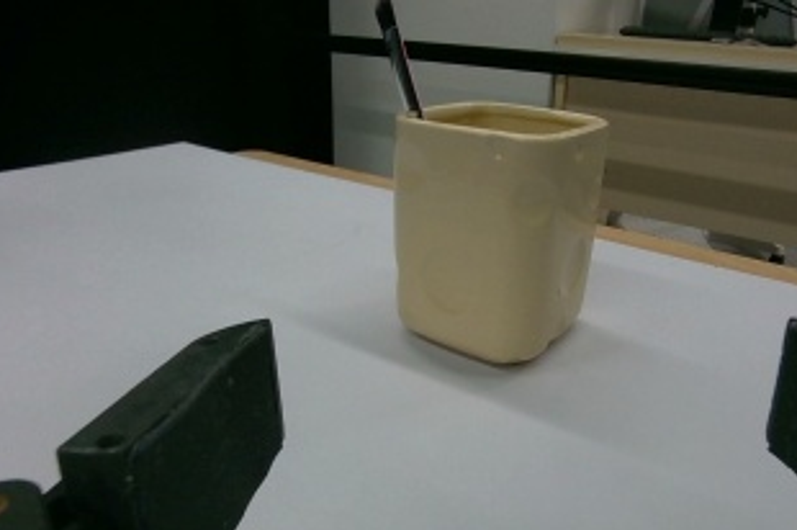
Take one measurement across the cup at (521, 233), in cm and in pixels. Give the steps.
Actual span ≈ 9.3 cm
Edges: (396, 227), (591, 237)
Apparent span = √((591 - 396)² + (237 - 227)²) = 195 px
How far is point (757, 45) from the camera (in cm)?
124.6
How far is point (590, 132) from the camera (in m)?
0.238
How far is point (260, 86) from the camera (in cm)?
151.9
